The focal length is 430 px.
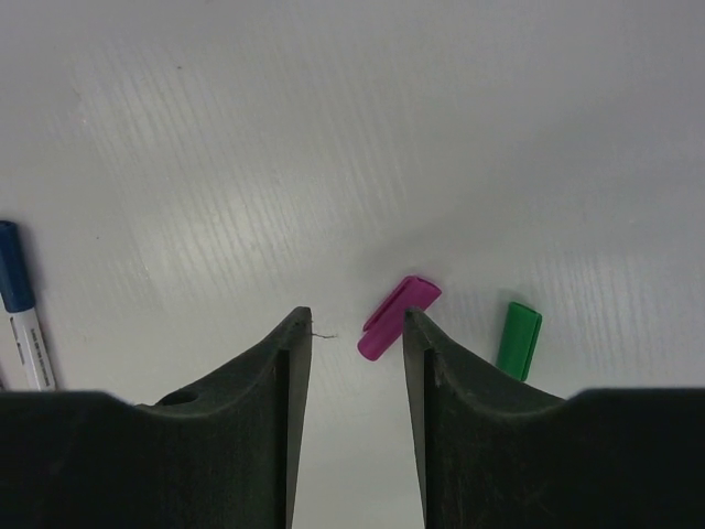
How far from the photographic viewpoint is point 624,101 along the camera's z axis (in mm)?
150

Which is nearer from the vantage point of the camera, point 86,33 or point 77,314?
point 86,33

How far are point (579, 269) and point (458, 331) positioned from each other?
53mm

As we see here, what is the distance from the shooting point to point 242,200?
0.178 meters

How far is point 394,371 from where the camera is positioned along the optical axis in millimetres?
190

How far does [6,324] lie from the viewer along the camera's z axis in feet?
0.692

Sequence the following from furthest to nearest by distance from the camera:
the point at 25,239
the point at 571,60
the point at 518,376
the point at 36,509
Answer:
the point at 25,239
the point at 518,376
the point at 571,60
the point at 36,509

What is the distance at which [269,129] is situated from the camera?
0.555ft

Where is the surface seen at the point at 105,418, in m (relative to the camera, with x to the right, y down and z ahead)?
(-0.021, 0.012, 0.036)

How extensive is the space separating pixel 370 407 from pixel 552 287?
9.4cm

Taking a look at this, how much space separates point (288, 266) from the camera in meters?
0.183

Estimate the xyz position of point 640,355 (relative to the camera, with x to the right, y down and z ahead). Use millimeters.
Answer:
(114, 35, 174)

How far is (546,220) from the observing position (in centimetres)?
16.5

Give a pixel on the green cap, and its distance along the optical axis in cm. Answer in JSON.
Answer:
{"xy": [518, 339], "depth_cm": 17.0}

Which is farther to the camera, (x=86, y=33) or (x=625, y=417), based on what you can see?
(x=86, y=33)

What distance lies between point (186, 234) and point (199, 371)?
2.60 inches

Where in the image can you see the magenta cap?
[397,316]

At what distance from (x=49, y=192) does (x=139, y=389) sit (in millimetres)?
100

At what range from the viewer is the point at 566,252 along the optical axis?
167 millimetres
